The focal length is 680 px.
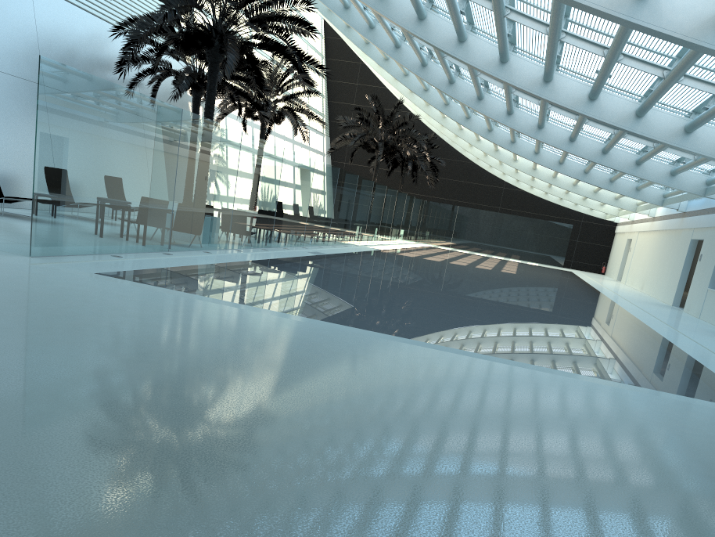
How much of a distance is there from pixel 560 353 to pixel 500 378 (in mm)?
2912

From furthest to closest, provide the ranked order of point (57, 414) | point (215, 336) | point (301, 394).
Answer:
point (215, 336)
point (301, 394)
point (57, 414)

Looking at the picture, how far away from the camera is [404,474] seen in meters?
3.72

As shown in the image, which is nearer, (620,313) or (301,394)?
(301,394)

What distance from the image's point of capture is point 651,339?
1296 cm

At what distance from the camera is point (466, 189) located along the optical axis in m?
45.5

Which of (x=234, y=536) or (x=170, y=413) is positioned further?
(x=170, y=413)

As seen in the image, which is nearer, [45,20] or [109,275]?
[109,275]

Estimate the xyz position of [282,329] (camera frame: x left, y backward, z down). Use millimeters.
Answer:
(822, -7488, 665)

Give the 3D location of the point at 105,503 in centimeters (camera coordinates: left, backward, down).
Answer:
(108, -279, 100)

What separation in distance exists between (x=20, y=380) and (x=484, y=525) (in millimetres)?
3007

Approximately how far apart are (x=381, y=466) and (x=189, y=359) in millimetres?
2301

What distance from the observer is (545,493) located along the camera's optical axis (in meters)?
3.80

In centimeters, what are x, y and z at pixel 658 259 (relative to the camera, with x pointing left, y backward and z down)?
(-1210, -2817, -30)

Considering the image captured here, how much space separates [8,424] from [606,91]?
1335cm

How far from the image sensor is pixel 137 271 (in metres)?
10.4

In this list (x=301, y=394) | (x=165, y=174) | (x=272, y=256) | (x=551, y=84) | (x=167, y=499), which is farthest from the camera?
(x=272, y=256)

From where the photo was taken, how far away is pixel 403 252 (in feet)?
98.2

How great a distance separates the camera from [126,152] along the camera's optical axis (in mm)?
11662

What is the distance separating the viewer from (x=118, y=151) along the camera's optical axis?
1144 centimetres

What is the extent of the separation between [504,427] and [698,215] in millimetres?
20886

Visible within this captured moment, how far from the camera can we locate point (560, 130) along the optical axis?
20278mm

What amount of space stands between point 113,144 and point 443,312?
600cm
